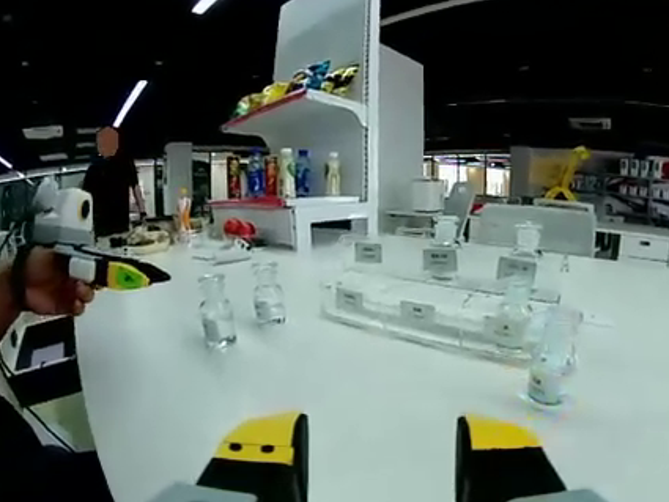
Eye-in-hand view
[request] I'm trying to figure out if the spot at <625, 274> or the spot at <312, 430> is closer to the camera. Which? Tell me briefly.
[reply] The spot at <312, 430> sits closer.
[request] How far is the spot at <317, 194> from where the picture was taken? Tell me briefly.
[reply] 55.0in.
[request] Check which of the spot at <153, 302> and the spot at <540, 173> is farther from the camera. Tell me briefly.
[reply] The spot at <540, 173> is further away.
[request] depth from camera for the spot at <238, 273>
Tell me briefly.
[reply] The spot at <238, 273> sits about 31.8in away.
[request] Estimate the camera's range to the spot at <210, 332>. Tell me briefly.
[reply] I'd say 15.7in.
